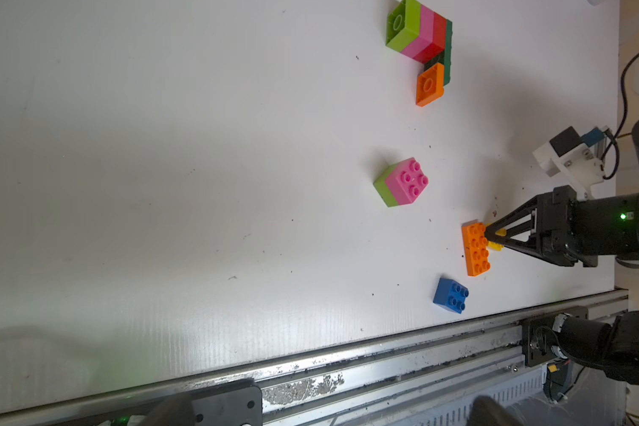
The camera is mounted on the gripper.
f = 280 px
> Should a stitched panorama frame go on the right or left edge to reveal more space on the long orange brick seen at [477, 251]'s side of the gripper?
right
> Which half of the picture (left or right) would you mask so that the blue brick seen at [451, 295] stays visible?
left
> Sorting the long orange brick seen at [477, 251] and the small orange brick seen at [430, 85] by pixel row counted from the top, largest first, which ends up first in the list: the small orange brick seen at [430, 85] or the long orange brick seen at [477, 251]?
the long orange brick
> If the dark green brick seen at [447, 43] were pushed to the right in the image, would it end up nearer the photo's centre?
no
